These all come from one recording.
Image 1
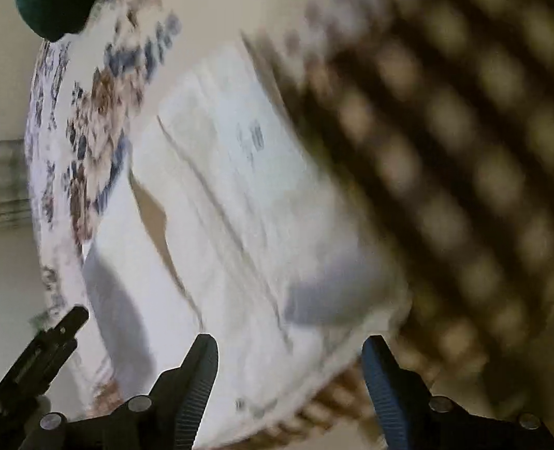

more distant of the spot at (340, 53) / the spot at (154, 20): The spot at (154, 20)
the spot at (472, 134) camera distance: 10.8 cm
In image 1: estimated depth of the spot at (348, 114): 14.6 cm
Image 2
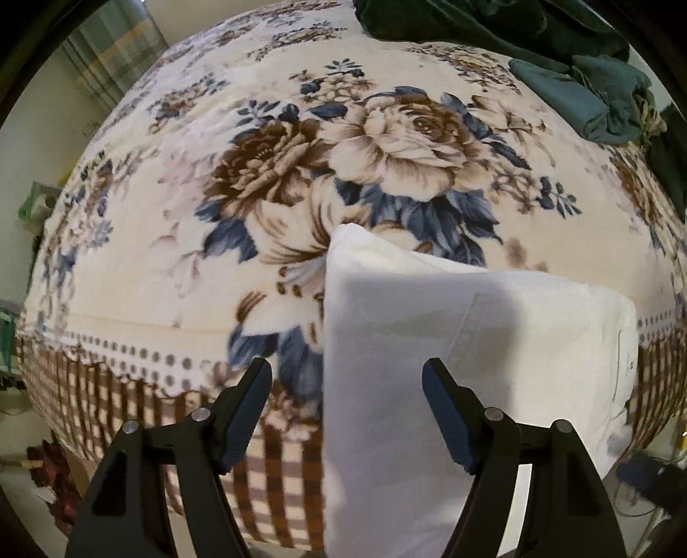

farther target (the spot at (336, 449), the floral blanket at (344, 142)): The floral blanket at (344, 142)
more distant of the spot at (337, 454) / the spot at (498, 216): The spot at (498, 216)
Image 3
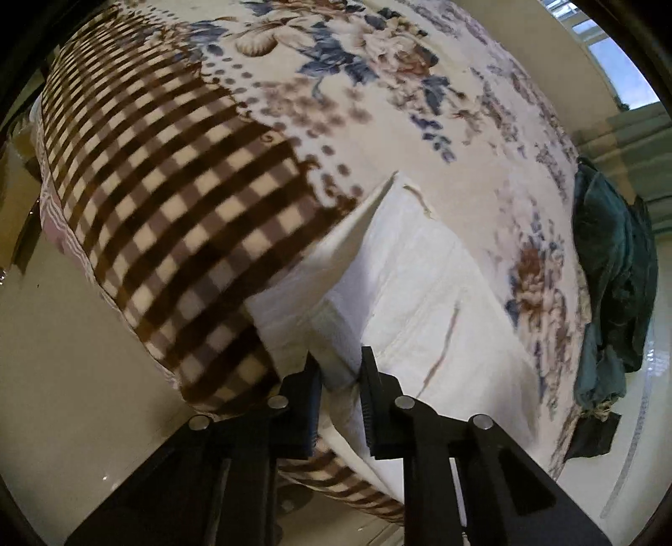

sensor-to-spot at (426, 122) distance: 24.5 cm
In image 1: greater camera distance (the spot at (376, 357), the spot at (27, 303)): The spot at (27, 303)
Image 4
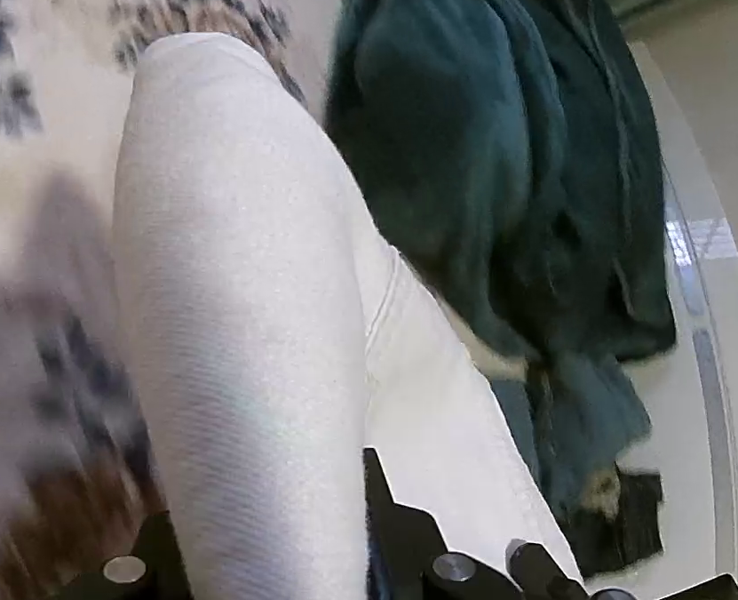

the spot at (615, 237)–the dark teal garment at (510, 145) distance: 24.1 cm
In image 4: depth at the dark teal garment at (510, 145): 59.1 cm
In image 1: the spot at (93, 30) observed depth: 47.0 cm
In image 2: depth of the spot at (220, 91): 32.6 cm
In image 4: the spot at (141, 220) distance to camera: 10.8 cm
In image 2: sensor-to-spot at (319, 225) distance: 21.5 cm
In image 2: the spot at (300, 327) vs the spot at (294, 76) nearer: The spot at (300, 327)
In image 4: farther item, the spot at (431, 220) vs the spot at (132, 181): The spot at (431, 220)
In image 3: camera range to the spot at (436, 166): 24.0 cm
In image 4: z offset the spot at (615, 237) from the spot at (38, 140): 42.8 cm
